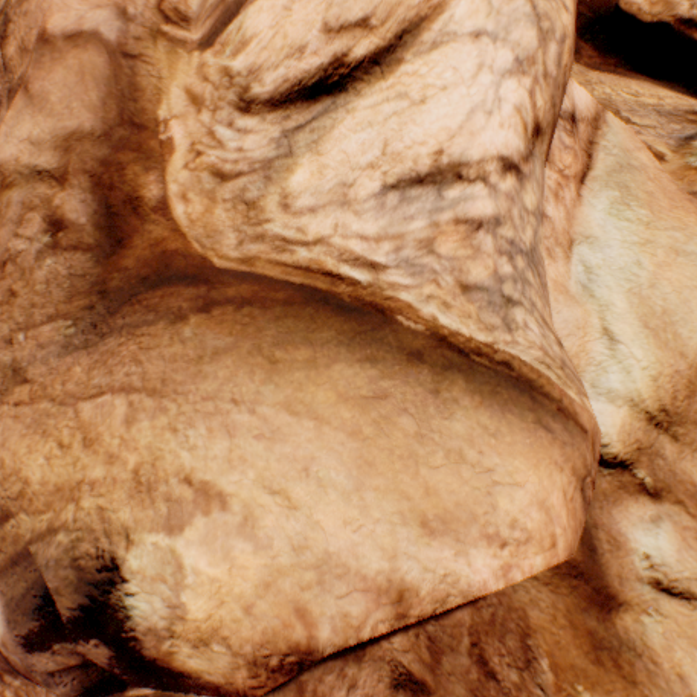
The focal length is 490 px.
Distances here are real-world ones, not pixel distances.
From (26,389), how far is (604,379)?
230 inches

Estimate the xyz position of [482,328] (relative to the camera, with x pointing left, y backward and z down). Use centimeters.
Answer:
(-109, -386, -17)

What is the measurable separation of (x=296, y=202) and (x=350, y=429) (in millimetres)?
2521

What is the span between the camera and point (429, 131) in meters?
4.24

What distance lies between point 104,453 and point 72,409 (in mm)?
812

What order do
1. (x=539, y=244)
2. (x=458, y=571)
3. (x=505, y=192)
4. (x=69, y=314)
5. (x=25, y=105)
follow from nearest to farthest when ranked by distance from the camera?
(x=458, y=571) < (x=505, y=192) < (x=539, y=244) < (x=69, y=314) < (x=25, y=105)

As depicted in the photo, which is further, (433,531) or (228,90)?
(228,90)

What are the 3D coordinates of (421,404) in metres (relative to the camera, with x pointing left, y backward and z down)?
(-0.55, -3.63, 0.41)

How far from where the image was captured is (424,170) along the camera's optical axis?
4.23 meters

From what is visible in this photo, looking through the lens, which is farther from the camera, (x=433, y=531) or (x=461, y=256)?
(x=461, y=256)

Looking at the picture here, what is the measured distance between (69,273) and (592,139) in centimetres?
633

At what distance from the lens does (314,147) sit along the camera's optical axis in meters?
4.99

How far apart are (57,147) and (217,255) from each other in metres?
2.58

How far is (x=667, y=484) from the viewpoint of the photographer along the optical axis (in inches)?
194

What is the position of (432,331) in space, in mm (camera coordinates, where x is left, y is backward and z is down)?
(-686, -3900, -145)

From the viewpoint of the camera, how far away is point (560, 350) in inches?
159

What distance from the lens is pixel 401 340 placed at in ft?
12.8

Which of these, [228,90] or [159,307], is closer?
[159,307]

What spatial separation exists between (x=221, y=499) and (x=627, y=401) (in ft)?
12.8

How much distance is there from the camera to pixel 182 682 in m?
3.95

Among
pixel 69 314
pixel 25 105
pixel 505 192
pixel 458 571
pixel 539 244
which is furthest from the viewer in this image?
pixel 25 105

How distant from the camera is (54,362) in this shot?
5229 mm

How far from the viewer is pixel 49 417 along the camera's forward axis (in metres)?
4.66
